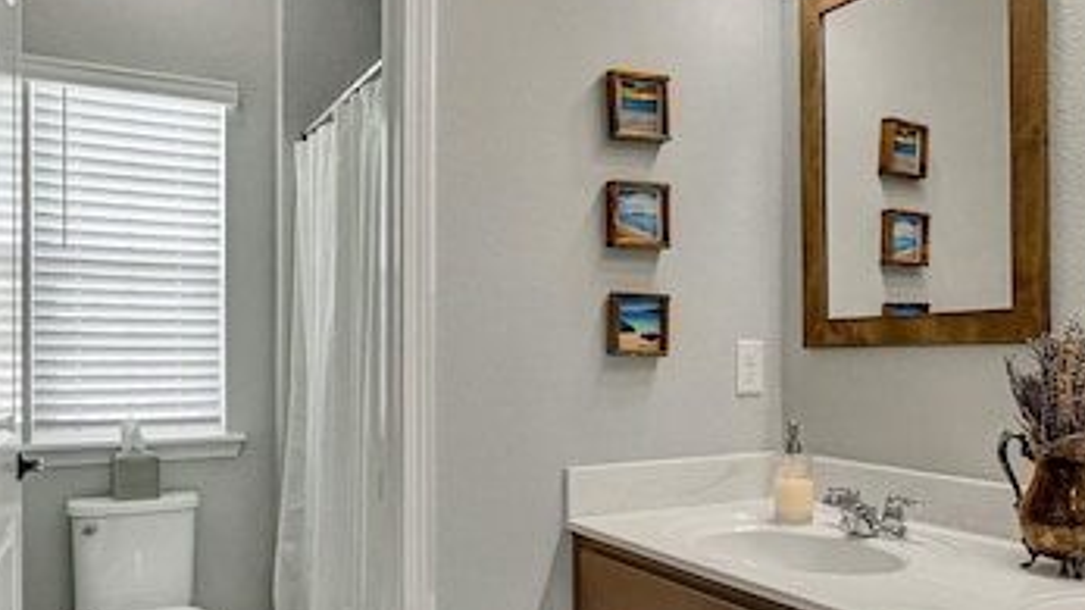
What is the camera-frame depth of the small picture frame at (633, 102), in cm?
204.1
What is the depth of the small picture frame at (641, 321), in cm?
205.5
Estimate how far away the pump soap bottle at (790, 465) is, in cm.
197.1
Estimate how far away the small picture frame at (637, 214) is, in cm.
204.3
